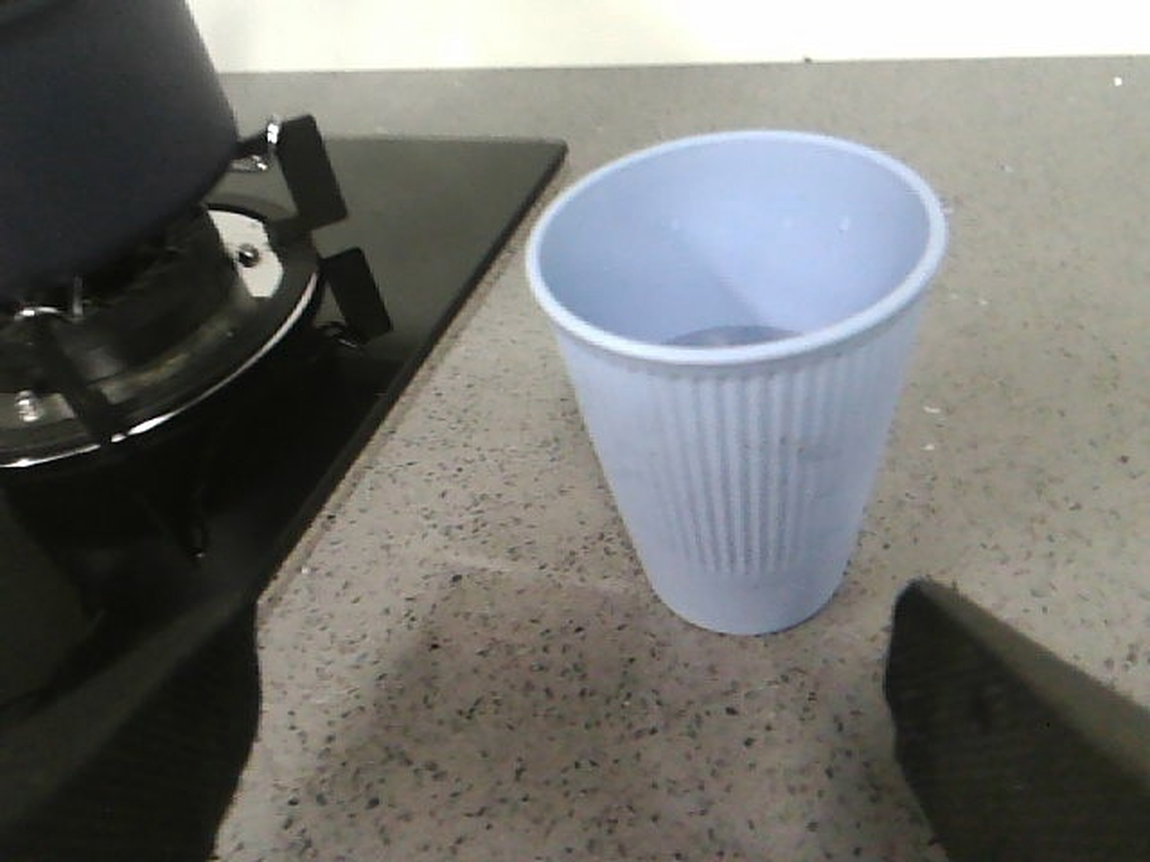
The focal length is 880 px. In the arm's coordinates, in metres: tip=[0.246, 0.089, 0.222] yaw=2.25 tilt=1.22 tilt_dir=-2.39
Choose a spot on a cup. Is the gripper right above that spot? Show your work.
Cup: pixel (728, 279)
Going straight down, the gripper lands: below the image
Error right in the image: about 0.033 m
Error up in the image: about 0.119 m
Image right, in the arm's axes = (cos(yaw), sin(yaw)) = (cos(2.25), sin(2.25)) = (-0.628, 0.778)
Image up, in the arm's axes = (-sin(yaw), cos(yaw)) = (-0.778, -0.628)
Move = error right * image right + error up * image up = 0.033 * (-0.628, 0.778) + 0.119 * (-0.778, -0.628) = (-0.113, -0.049) m
New position = tip + move = (0.246, 0.089) + (-0.113, -0.049) = (0.133, 0.040) m
Distance to move = sqrt((-0.113)^2 + (-0.049)^2) = 0.123 m
Lined up (within 0.02 m)? 0.123 >= 0.02, so no
